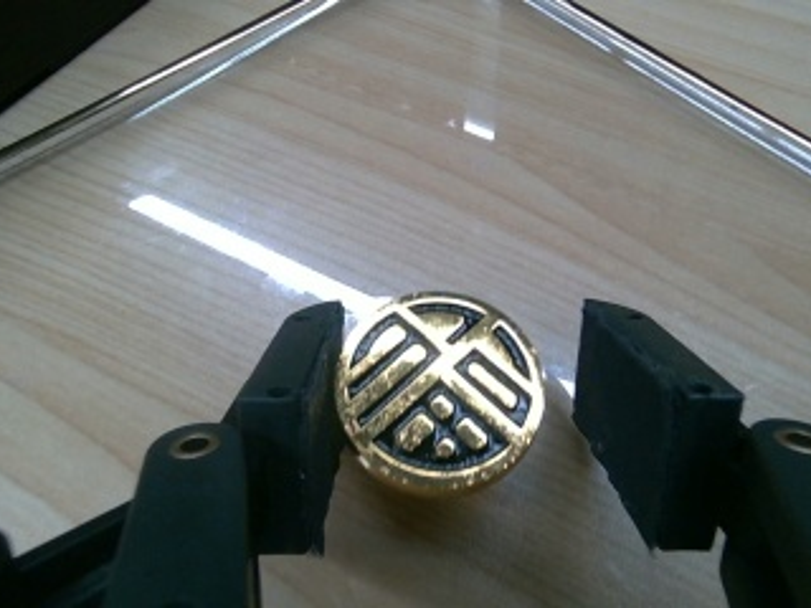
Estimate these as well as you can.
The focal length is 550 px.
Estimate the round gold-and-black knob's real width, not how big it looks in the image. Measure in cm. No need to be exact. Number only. 3
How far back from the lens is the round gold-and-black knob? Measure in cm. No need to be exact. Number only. 8
